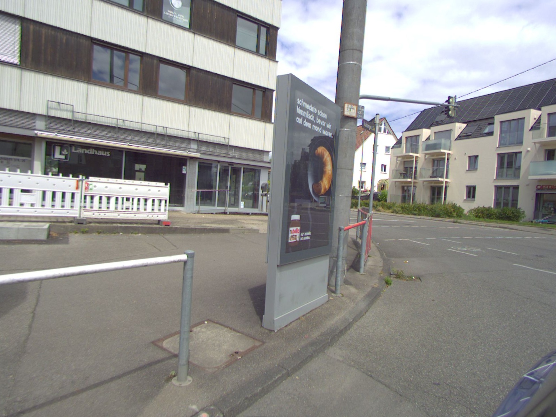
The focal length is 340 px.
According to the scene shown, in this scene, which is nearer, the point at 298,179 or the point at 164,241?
the point at 298,179

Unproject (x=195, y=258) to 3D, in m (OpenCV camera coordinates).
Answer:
(-1.56, 0.90, 6.45)

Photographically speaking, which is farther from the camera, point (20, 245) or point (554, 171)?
point (554, 171)

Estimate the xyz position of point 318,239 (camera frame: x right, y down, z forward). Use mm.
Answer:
(499, 382, 4397)

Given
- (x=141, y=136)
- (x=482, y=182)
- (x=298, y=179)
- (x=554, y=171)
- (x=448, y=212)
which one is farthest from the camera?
(x=482, y=182)

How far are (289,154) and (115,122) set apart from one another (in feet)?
37.8

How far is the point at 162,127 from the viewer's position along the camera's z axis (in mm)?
13967

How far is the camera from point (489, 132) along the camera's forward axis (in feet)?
108

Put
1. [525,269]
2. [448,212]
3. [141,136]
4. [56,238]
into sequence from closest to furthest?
[56,238] → [525,269] → [141,136] → [448,212]

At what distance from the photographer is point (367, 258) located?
7.73 m

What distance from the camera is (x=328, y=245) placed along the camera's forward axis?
5.43 m

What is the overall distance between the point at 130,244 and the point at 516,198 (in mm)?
33276

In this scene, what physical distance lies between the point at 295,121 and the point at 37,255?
4.91 metres

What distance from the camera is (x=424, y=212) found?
3263 cm

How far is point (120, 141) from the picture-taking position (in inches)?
505

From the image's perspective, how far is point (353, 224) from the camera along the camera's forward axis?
219 inches

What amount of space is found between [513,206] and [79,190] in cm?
3160

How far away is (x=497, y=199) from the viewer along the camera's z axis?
104 feet

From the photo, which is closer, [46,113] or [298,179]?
[298,179]

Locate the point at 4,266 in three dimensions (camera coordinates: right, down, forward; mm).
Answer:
(-4026, 826, 4855)

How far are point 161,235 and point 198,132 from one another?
7465 mm

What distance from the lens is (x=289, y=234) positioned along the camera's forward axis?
3.72 meters

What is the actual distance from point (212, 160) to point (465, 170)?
28171mm
